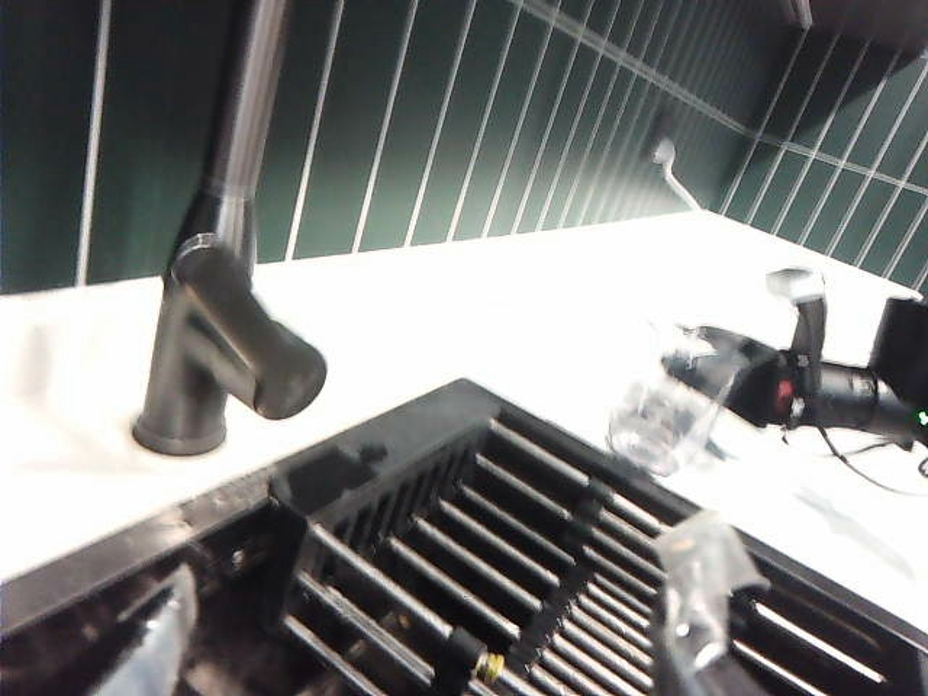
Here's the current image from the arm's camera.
The left/right displacement of the mug at pixel (664, 418) relative to the tool tip is 147 millimeters to the right.
The separation between the fingertips and the ribbed drainer at pixel (580, 566) measures 403 millimeters.
Depth-wise, along the approach, the mug at pixel (664, 418) lies in front of the fingers by 344 millimeters.
